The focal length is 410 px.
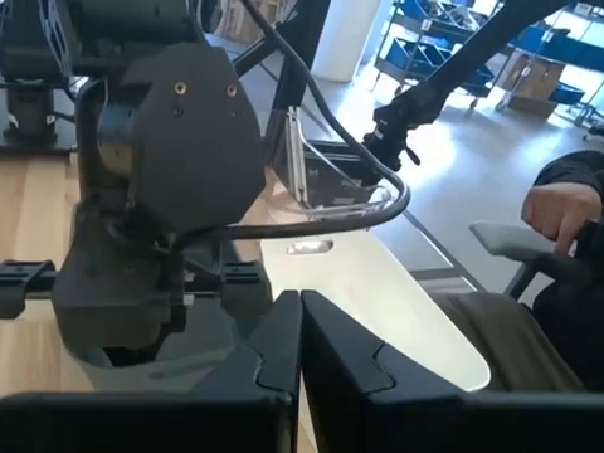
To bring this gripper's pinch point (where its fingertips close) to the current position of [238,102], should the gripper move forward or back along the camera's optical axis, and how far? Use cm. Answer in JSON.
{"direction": "forward", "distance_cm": 6.7}

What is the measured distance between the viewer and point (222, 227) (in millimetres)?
185

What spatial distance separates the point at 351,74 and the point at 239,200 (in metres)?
4.386

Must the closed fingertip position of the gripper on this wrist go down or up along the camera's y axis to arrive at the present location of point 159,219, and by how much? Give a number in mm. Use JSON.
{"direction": "up", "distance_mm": 23}

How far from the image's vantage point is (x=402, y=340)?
406mm

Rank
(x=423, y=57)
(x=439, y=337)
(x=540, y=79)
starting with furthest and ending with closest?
1. (x=540, y=79)
2. (x=423, y=57)
3. (x=439, y=337)

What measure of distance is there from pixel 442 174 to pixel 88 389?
3.305 metres

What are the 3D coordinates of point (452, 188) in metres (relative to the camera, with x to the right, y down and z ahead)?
(1.108, -0.285, 3.123)

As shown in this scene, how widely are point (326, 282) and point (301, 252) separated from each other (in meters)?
0.055

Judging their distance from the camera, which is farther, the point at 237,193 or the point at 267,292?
the point at 267,292

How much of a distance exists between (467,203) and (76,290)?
10.087 ft

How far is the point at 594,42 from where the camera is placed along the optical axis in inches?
199.00

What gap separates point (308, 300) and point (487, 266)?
8.148 feet

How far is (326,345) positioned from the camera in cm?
7.8

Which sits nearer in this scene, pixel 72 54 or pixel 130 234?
pixel 72 54

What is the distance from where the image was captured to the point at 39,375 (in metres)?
0.296

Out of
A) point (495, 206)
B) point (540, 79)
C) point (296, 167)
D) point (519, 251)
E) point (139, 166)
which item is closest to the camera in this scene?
point (139, 166)

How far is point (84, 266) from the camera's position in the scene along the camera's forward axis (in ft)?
0.643

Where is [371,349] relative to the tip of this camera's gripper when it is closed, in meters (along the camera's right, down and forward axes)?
(0.011, 0.001, -0.037)

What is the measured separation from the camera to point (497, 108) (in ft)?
17.984

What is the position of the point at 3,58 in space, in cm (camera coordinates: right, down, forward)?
(-34.8, -19.6, 44.4)

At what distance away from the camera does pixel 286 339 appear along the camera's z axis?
0.075 metres

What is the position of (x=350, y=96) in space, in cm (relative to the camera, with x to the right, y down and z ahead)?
(45.5, -124.7, 395.9)

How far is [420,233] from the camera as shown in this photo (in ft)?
8.007

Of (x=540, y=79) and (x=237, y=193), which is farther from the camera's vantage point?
(x=540, y=79)

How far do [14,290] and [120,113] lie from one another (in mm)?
137

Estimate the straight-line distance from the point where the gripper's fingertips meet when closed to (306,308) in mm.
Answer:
18
